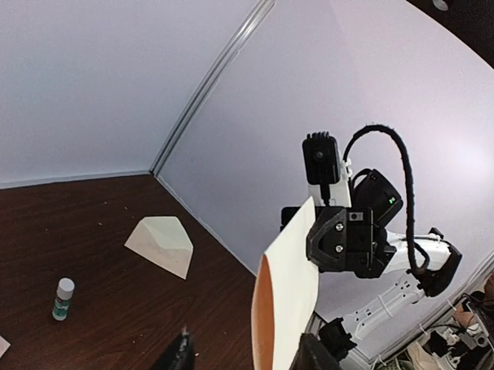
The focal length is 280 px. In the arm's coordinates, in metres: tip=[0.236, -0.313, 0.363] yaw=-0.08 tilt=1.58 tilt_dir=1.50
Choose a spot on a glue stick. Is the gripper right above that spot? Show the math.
Glue stick: at (65, 288)
Spot straight below the gripper: below the image
Gap right in the image ~ -0.126 m
Gap up in the image ~ 0.172 m
Image right, in the arm's axes = (cos(yaw), sin(yaw)) = (cos(-0.08), sin(-0.08)) = (0.997, -0.080)
Image up, in the arm's axes = (-sin(yaw), cos(yaw)) = (0.080, 0.997)
Move = gap right * image right + gap up * image up = -0.126 * (0.997, -0.080) + 0.172 * (0.080, 0.997) = (-0.112, 0.182) m
Goal = tip + move = (0.236, -0.313) + (-0.112, 0.182) = (0.124, -0.131) m
Length of the move = sqrt((-0.112)**2 + 0.182**2) = 0.214 m
Lined up (within 0.02 m)? 0.214 >= 0.02, so no
